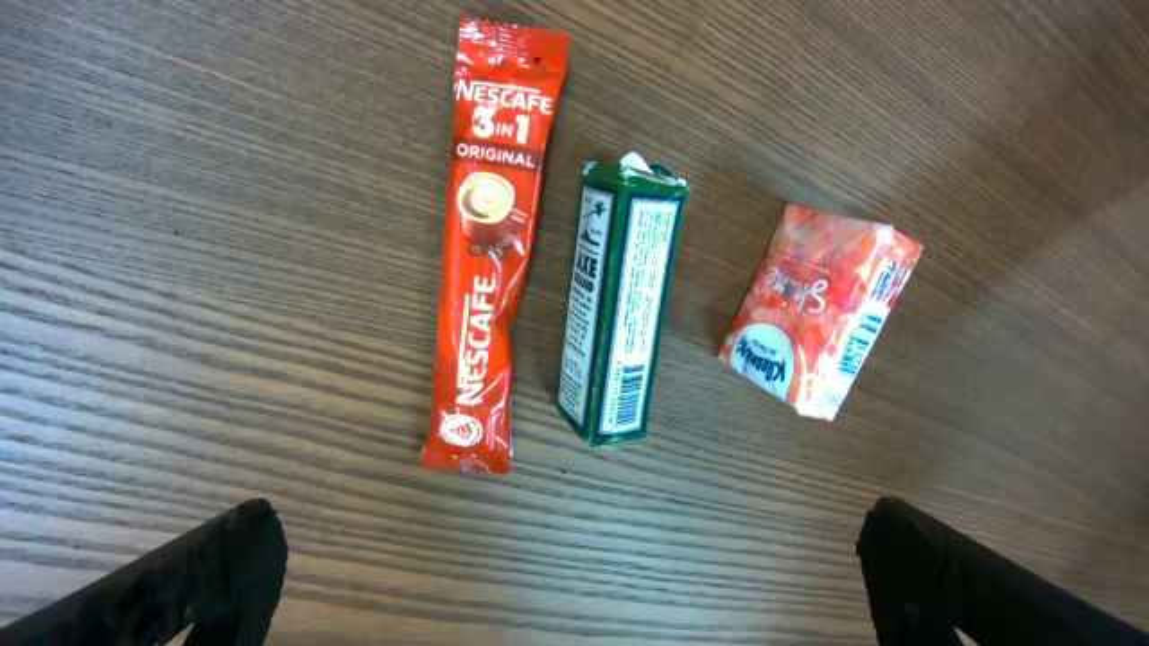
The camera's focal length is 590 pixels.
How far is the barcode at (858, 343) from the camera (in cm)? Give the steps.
Real size ~ 2.4 cm
Endpoints: (843, 374), (873, 315)
Size in the image = sqrt((873 - 843)**2 + (374 - 315)**2) = 66 px
Depth = focal length * real size / size in the image = 590 * 2.4 / 66 = 21.5 cm
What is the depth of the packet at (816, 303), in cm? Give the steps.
Real size ~ 7.2 cm
Endpoints: (772, 393), (858, 220)
Size in the image = sqrt((858 - 772)**2 + (393 - 220)**2) = 193 px
Depth = focal length * real size / size in the image = 590 * 7.2 / 193 = 22.0 cm
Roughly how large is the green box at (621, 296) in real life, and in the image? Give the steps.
Real size ~ 10.0 cm
Endpoints: (603, 443), (639, 156)
Size in the image = sqrt((639 - 603)**2 + (443 - 156)**2) = 289 px
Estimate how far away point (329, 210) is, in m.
0.18
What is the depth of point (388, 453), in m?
0.22
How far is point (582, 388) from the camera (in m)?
0.21
